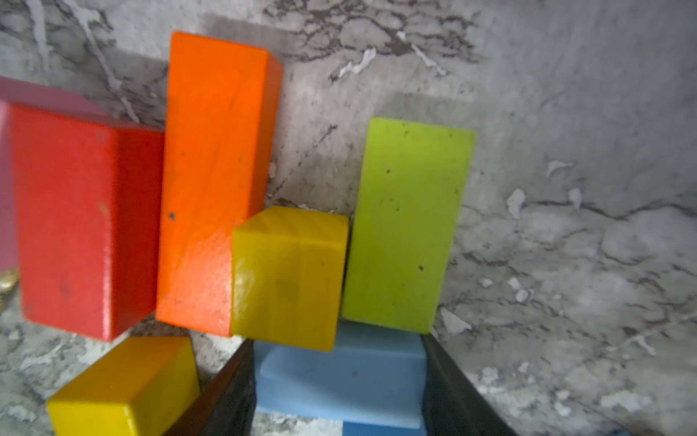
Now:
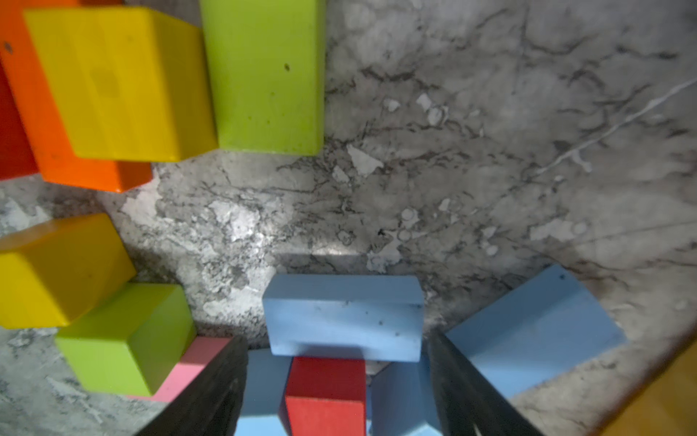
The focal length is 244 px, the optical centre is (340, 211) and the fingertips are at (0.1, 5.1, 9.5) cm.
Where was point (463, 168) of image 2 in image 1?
[543, 339]
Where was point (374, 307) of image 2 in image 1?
out of view
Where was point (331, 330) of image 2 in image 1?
out of view
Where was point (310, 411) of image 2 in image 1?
out of view
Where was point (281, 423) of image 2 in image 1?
out of view
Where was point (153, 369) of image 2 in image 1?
out of view
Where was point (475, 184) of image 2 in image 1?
[553, 353]
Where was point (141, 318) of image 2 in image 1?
out of view
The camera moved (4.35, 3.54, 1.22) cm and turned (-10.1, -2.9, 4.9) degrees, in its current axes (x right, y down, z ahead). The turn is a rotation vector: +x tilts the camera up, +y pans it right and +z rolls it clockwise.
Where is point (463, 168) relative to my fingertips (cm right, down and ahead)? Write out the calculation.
Match in image 1: (543, 339)
Lens distortion: small, but non-square pixels can throw off triangulation
Depth by eye ≈ 8.3 cm
Right of the camera = (x - centre x) * depth / focal length = (463 - 340) * 8.3 / 244 = 4.2 cm
Down from the camera = (y - centre y) * depth / focal length = (168 - 211) * 8.3 / 244 = -1.5 cm
From the fingertips = (right, down, depth) - fingertips = (4.2, -1.5, 8.3) - (0.1, 5.1, 9.5) = (4.1, -6.6, -1.2) cm
Is that point where the fingertips would close? no
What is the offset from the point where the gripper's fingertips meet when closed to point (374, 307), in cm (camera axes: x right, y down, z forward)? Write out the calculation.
Match in image 1: out of view, so can't triangulate
Depth by eye ≈ 8.9 cm
Right of the camera ≈ 1.2 cm
Down from the camera ≈ 3.3 cm
From the fingertips = (right, down, depth) - fingertips = (1.2, 3.3, 8.9) - (0.1, 5.1, 9.5) = (1.1, -1.8, -0.6) cm
Is that point where the fingertips would close? no
